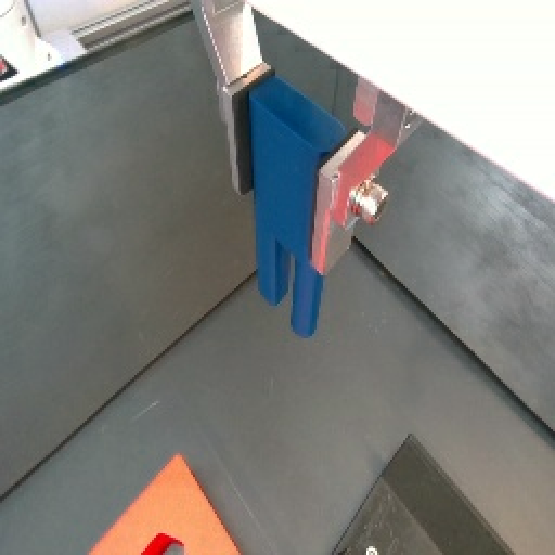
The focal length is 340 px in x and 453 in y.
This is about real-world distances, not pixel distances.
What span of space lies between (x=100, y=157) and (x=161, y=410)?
0.186m

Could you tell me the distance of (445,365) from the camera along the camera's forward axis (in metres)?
0.360

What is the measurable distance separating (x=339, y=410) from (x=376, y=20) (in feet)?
0.985

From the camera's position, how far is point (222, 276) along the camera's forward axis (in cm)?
37.5

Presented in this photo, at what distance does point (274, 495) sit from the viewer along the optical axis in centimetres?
29.7

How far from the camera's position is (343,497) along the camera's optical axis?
29.8cm

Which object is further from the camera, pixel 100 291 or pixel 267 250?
pixel 100 291

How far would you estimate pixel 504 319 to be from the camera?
344 millimetres

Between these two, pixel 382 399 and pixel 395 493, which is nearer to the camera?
pixel 395 493

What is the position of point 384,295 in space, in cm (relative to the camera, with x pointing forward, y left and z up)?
(39.8, -13.4, -1.6)

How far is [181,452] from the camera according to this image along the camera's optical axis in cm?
31.0

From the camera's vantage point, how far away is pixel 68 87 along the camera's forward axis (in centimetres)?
28.9

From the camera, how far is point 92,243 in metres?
0.305

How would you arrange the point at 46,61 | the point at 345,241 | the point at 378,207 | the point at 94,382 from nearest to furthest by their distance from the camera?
the point at 378,207 < the point at 345,241 < the point at 94,382 < the point at 46,61

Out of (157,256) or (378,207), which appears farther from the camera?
(157,256)

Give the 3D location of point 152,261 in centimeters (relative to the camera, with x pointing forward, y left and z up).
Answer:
(33.4, 11.7, 1.2)

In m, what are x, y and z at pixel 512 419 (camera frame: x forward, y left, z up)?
(0.336, -0.243, -0.107)

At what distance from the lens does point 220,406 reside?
331 mm

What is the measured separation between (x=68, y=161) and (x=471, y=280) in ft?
1.325

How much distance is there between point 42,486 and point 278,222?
0.292 metres

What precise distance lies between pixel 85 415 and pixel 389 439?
0.939 feet

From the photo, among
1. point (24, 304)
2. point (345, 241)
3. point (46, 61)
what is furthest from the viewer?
point (46, 61)

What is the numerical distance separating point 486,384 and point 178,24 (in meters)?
0.421
